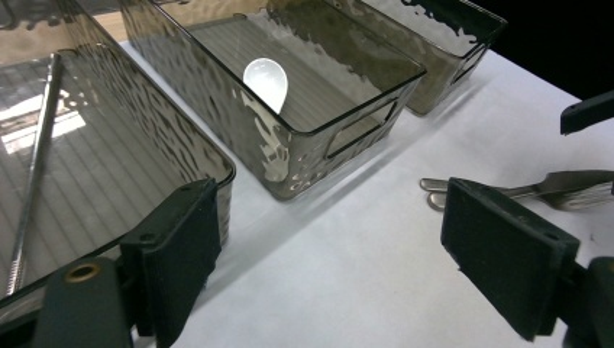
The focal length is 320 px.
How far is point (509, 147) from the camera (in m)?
0.350
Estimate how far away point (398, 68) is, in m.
0.284
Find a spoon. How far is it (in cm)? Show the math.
Pixel: (265, 79)
Opposite edges: (251, 63), (285, 96)
Apparent size = sqrt((285 - 251)^2 + (96 - 63)^2) = 47 px
Actual size ≈ 4.7 cm
Distance from the camera = focal length * actual size / apparent size = 320 * 4.7 / 47 = 32.0 cm
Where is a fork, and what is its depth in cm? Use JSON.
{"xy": [574, 199], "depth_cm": 30.9}
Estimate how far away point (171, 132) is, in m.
0.205
